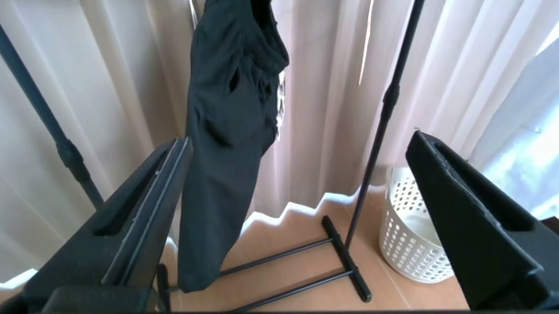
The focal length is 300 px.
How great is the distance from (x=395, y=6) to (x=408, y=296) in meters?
1.099

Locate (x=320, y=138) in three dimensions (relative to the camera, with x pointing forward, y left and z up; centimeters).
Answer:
(121.7, -16.3, 7.6)

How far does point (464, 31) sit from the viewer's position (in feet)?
3.599

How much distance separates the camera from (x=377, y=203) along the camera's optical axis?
1616 mm

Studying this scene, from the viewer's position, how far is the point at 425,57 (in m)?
1.123

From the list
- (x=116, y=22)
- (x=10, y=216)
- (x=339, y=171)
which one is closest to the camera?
(x=116, y=22)

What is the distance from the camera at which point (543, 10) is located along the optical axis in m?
1.155

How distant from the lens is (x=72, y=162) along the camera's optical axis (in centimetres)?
55.8

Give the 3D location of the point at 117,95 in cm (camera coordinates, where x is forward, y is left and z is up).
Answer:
(81.7, 44.4, 16.8)

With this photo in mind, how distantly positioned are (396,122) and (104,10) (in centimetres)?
113.6

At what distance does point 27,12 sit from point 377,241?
1460mm

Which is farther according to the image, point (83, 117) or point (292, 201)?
point (292, 201)

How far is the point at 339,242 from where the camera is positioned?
4.555ft

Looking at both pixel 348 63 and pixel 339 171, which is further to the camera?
pixel 339 171

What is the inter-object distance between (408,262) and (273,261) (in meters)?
0.562

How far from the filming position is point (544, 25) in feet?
3.960

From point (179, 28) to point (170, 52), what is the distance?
7.4cm

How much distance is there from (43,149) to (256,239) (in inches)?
35.85

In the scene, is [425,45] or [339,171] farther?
[339,171]

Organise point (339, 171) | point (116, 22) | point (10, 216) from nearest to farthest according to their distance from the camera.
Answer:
point (116, 22)
point (10, 216)
point (339, 171)

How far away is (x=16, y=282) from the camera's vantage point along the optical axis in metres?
1.269

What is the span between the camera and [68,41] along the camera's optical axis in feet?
2.252

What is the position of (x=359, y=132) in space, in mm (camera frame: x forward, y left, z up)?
(1295, -339, 105)
